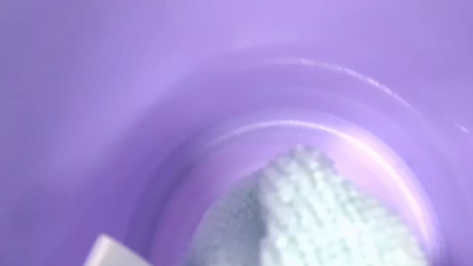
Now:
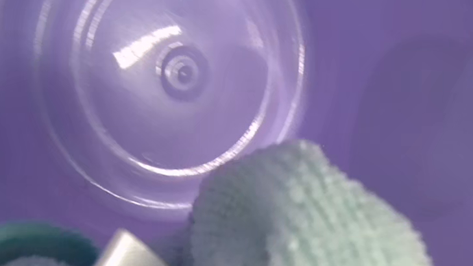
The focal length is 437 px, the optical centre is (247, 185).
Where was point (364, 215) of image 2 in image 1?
moved
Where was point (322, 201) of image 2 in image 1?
moved
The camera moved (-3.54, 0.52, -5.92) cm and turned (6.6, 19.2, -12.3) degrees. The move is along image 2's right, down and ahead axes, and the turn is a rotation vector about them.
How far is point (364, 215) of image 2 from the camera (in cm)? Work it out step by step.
Match in image 1: it moved, so can't triangulate
Depth ≈ 6.2 cm
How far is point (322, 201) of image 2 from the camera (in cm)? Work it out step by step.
Match in image 1: it moved, so can't triangulate
Depth ≈ 6.3 cm
